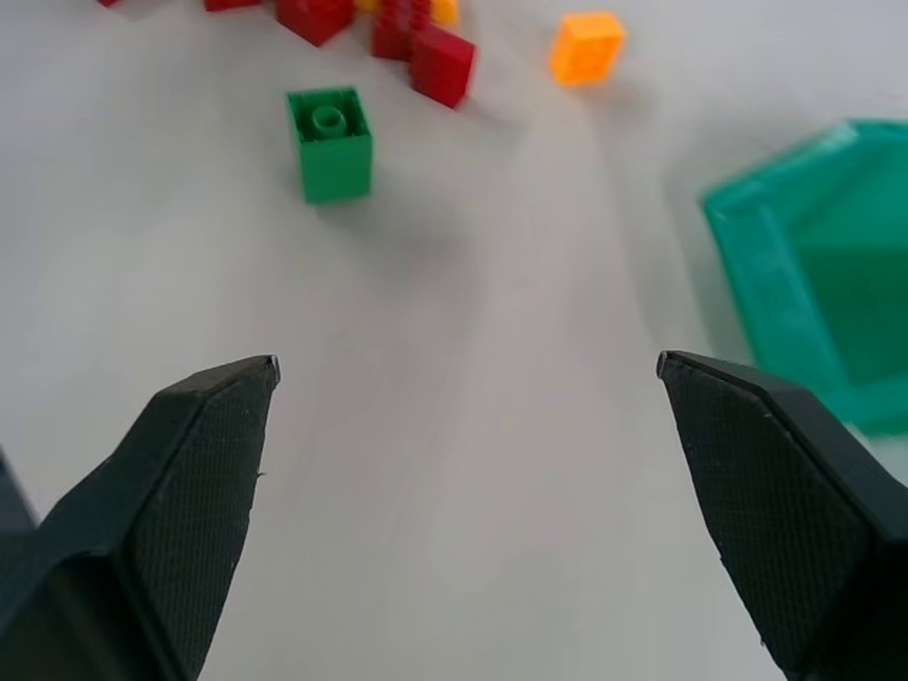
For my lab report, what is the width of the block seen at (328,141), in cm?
about 3.1 cm
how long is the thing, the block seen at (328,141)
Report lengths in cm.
about 4.8 cm
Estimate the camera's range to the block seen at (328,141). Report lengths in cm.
about 23.2 cm
